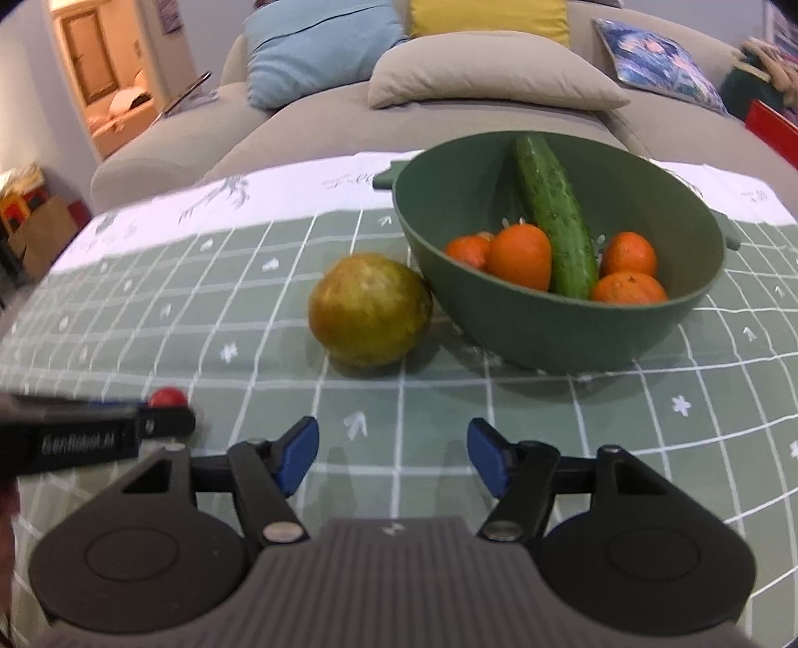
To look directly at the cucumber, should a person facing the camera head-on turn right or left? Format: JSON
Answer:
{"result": "left"}
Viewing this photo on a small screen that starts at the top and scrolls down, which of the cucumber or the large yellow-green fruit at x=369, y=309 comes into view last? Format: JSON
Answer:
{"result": "the large yellow-green fruit"}
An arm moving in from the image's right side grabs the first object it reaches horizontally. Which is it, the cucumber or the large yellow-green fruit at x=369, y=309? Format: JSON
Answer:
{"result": "the cucumber"}
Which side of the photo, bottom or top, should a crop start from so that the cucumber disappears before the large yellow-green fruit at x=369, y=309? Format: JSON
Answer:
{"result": "top"}
